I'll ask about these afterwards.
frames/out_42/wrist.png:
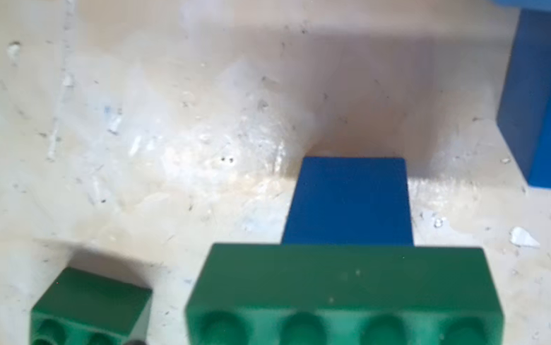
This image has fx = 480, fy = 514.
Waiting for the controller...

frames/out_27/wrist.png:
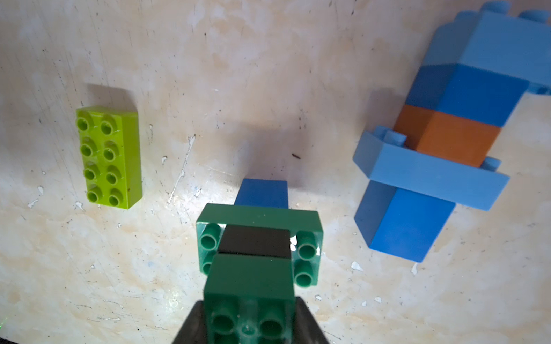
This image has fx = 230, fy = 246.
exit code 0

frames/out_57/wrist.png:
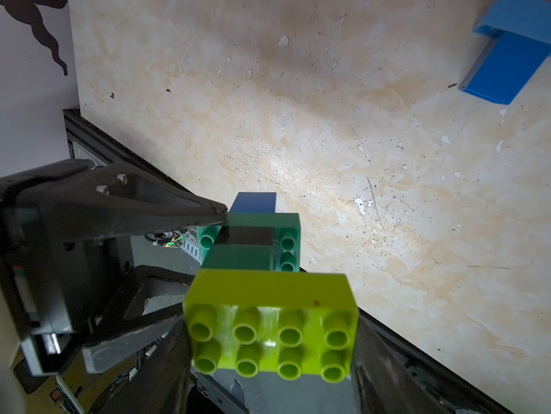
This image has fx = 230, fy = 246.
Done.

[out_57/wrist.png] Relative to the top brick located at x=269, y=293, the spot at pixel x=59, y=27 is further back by three hundred fifty-seven millimetres.
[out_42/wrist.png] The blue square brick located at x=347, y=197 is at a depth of one hundred thirty millimetres.
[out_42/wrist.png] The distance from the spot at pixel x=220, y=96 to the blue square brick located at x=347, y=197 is forty-eight millimetres.
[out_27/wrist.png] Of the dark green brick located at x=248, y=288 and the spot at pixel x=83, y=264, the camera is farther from the spot at pixel x=83, y=264.
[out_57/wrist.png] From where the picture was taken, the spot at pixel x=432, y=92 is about two hundred twenty-four millimetres away.
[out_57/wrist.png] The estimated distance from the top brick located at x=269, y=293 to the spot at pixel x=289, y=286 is nine millimetres.
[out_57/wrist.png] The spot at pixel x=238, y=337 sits eighty-one millimetres from the camera.
